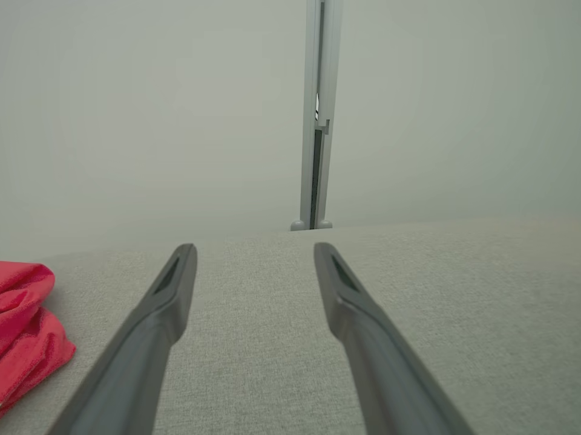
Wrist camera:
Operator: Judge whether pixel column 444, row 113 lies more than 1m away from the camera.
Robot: No
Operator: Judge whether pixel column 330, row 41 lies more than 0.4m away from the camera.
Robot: Yes
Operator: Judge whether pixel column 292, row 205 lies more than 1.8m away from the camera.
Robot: No
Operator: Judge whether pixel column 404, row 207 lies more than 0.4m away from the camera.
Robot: Yes
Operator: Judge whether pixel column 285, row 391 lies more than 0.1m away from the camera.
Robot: Yes
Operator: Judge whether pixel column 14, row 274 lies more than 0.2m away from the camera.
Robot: Yes
